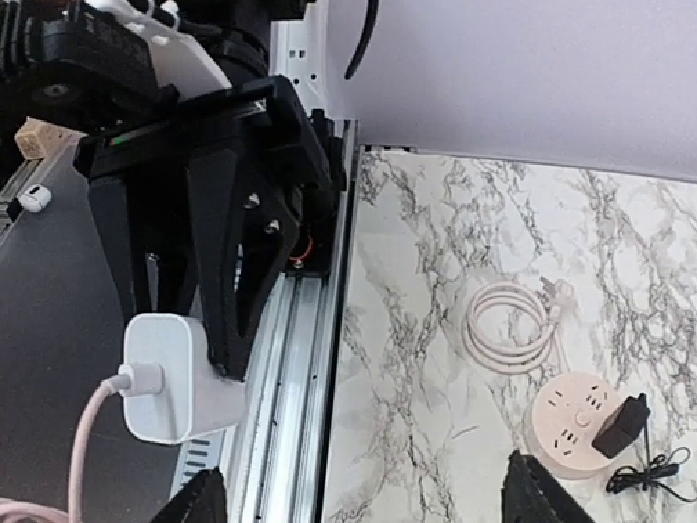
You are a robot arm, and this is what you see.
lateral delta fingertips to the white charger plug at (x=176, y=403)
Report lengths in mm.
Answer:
left by 56mm
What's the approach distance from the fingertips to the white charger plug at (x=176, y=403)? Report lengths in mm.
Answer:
42mm
